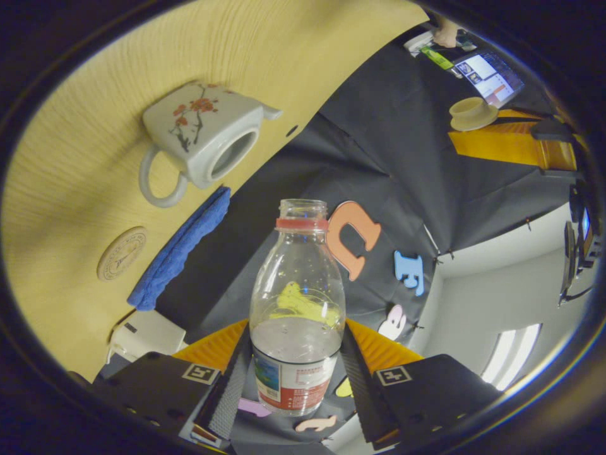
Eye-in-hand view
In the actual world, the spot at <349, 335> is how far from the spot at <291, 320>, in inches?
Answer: That's roughly 1.6 inches.
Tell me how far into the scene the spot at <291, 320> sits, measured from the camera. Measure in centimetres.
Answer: Looks like 10.0 centimetres.
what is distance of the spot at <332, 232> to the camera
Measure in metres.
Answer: The spot at <332, 232> sits about 0.827 metres away.
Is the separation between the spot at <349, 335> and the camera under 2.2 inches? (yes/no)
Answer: no
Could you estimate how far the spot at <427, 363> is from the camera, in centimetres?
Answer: 6.0 centimetres or so.
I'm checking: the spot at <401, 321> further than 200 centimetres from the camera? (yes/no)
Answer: no
